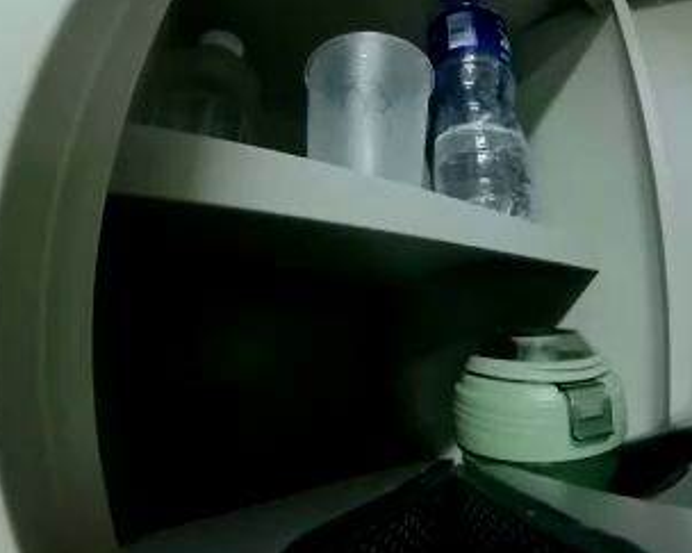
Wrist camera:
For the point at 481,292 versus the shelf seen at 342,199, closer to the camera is the shelf seen at 342,199.
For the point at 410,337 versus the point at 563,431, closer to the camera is the point at 563,431.
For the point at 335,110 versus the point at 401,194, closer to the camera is the point at 401,194.
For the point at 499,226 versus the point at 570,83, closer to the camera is the point at 499,226.
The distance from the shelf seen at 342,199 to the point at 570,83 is 25cm.
